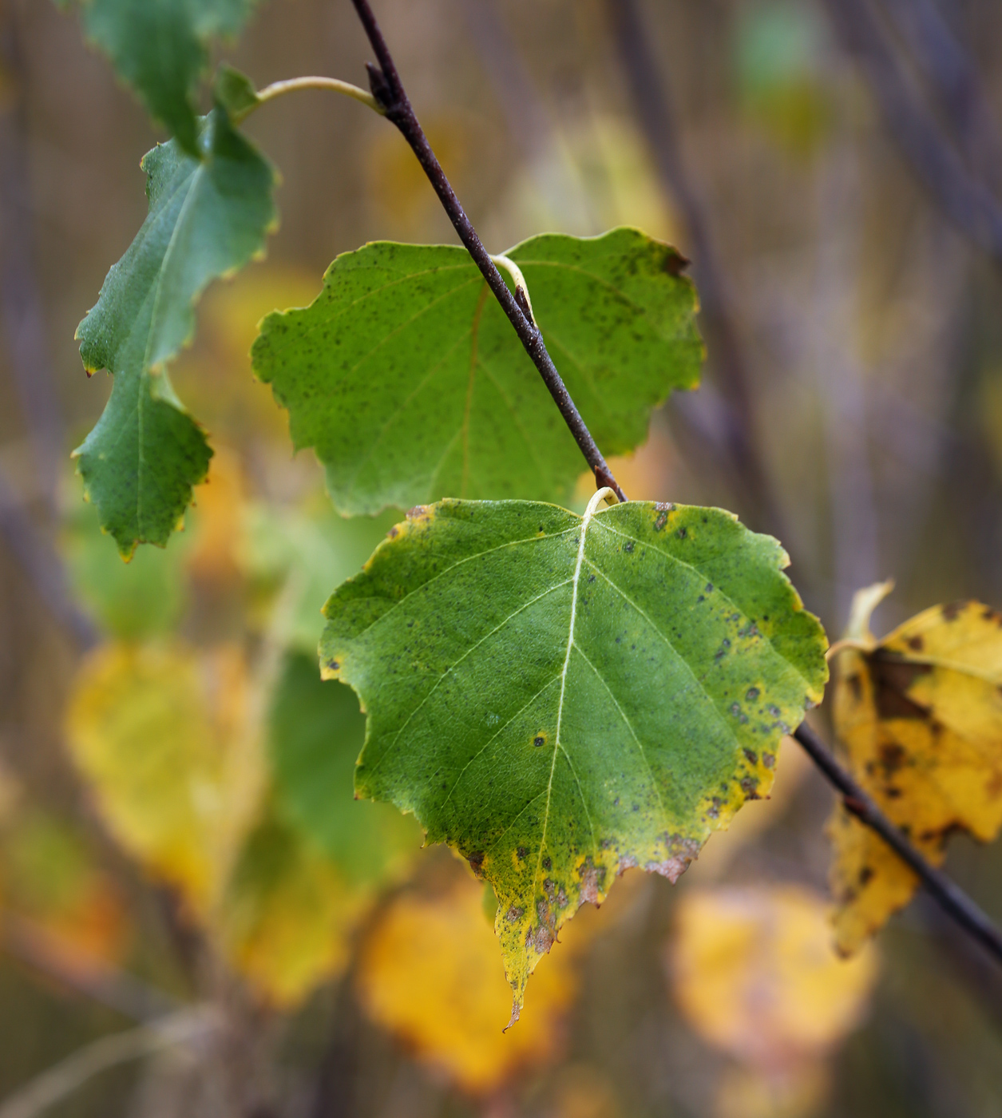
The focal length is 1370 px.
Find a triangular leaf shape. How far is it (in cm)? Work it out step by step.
Location: (572, 692)
Opposite edges: (370, 719), (822, 656)
Size in pixels = √((822 − 370)² + (719 − 656)²) = 456 px
Physical size ≈ 4.3 cm
Distance = focal length × physical size ÷ size in pixels = 1370 × 4.3 ÷ 456 = 12.9 cm
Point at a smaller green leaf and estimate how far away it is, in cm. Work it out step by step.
Location: (471, 372)
Opposite edges: (279, 402), (692, 326)
Size in pixels = √((692 − 279)² + (402 − 326)²) = 420 px
Physical size ≈ 4.7 cm
Distance = focal length × physical size ÷ size in pixels = 1370 × 4.7 ÷ 420 = 15.3 cm
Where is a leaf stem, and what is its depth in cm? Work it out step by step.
Location: (312, 85)
Opposite edges: (237, 114), (370, 93)
Size in pixels = √((370 − 237)² + (114 − 93)²) = 135 px
Physical size ≈ 1.3 cm
Distance = focal length × physical size ÷ size in pixels = 1370 × 1.3 ÷ 135 = 13.2 cm
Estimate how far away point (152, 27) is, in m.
0.112
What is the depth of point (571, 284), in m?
0.153
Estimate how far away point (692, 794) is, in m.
0.129
